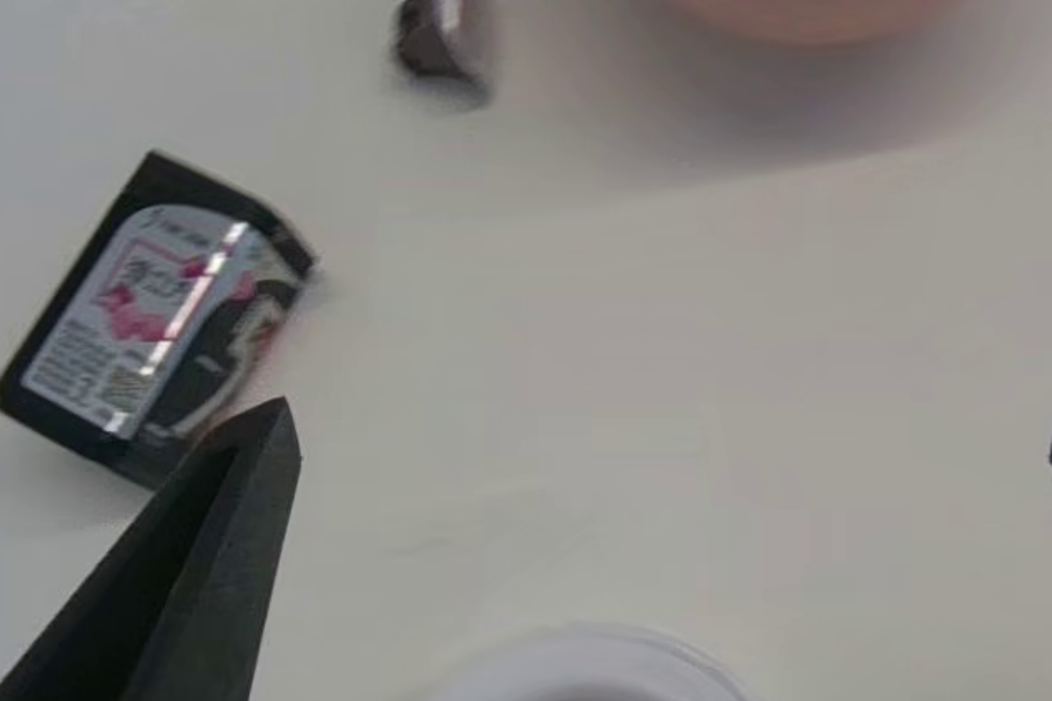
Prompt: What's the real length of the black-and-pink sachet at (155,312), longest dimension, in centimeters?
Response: 7.9 cm

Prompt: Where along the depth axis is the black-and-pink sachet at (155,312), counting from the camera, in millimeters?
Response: 273 mm

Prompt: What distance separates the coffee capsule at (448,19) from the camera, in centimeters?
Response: 31.0 cm

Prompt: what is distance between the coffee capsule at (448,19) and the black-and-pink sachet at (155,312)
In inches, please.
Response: 4.7 in

